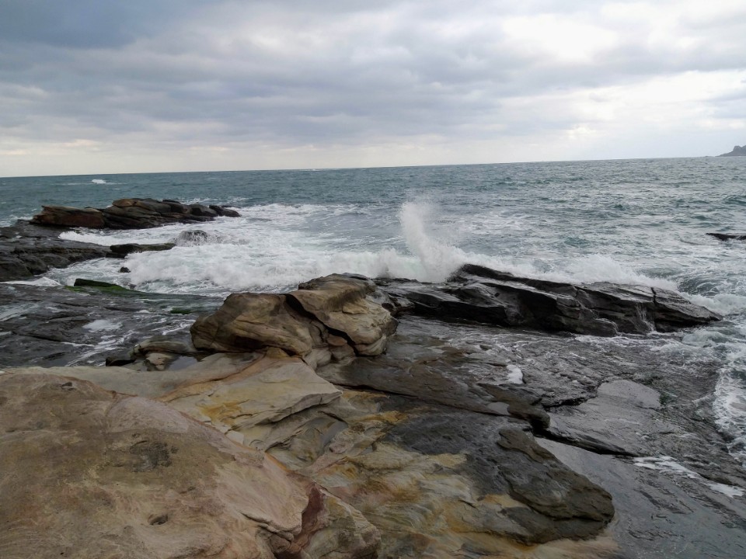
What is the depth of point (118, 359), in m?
6.379
